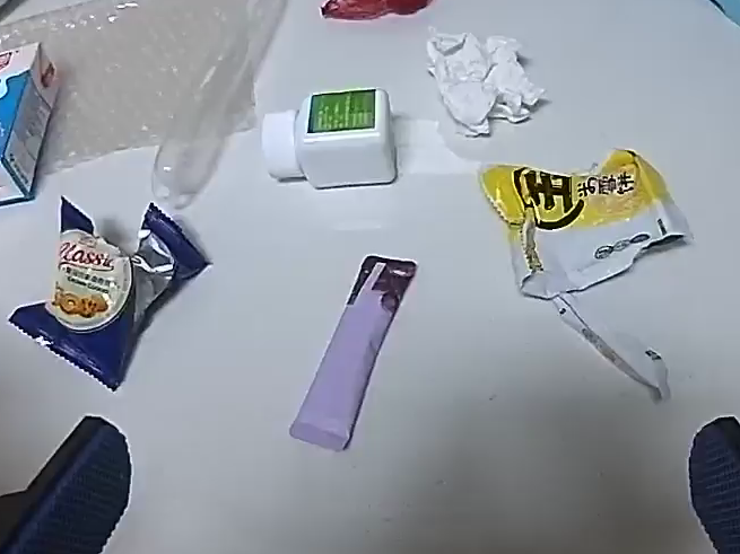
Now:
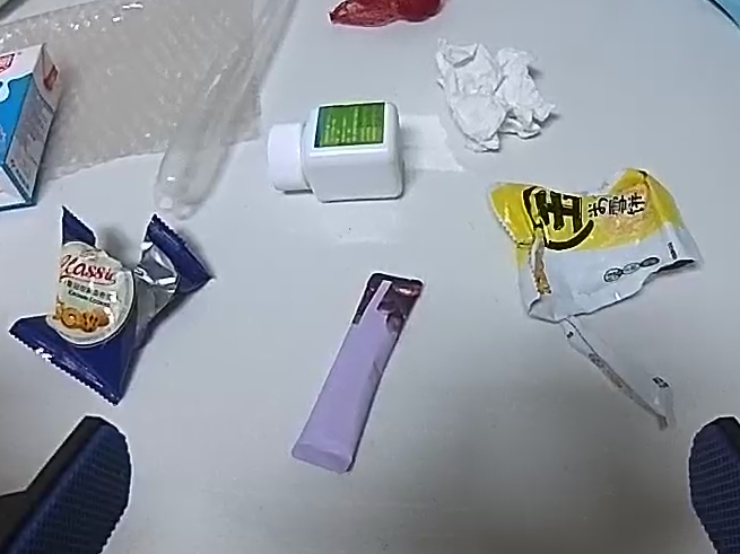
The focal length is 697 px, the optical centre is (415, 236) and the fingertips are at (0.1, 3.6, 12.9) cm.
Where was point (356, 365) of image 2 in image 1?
[352, 345]
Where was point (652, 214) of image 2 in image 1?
[641, 193]
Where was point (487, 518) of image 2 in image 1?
[484, 494]
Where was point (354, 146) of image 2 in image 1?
[346, 131]
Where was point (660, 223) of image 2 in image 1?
[649, 201]
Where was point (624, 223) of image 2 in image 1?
[614, 202]
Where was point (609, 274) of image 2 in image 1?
[600, 252]
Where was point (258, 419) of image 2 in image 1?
[255, 400]
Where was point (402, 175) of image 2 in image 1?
[395, 160]
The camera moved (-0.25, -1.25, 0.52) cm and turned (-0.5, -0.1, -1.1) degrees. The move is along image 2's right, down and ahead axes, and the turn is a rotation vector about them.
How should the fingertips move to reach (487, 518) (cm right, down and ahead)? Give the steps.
In image 1: (484, 494)
Lens distortion: too large to triangulate
Estimated depth ≈ 28.1 cm
Right of the camera ≈ 3.1 cm
Down from the camera ≈ 12.1 cm
From the fingertips = (right, down, depth) − fingertips = (3.1, 12.1, 28.1) − (0.1, 3.6, 12.9) = (3.0, 8.5, 15.2) cm
Between the fingers? no
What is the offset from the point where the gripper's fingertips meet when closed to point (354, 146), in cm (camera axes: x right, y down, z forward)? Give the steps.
In image 1: (346, 131)
Lens distortion: small
Without the rotation = (346, 131) rotated by (0.5, 0.1, 1.1) degrees = (349, 123)
Disparity in y = 123 − 146 = -23 px
Pixels from centre = 123 − 236 = -113 px
Depth = (focal length × move down − pixels from centre × move ahead) / disparity = (697 × (-1.25) − (-113) × 0.52) / (-23) = (-871.25 − (-58.76)) / (-23) = -812.49 / (-23) = 35.3 cm
Right of the camera = (x − centre x) × depth / focal length = (354 − 415) × 35.3 / 697 = -3.1 cm
Down from the camera = (y − centre y) × depth / focal length = (146 − 236) × 35.3 / 697 = -4.6 cm
From the fingertips = (right, down, depth) − fingertips = (-3.1, -4.6, 35.3) − (0.1, 3.6, 12.9) = (-3.2, -8.2, 22.4) cm
Between the fingers? no
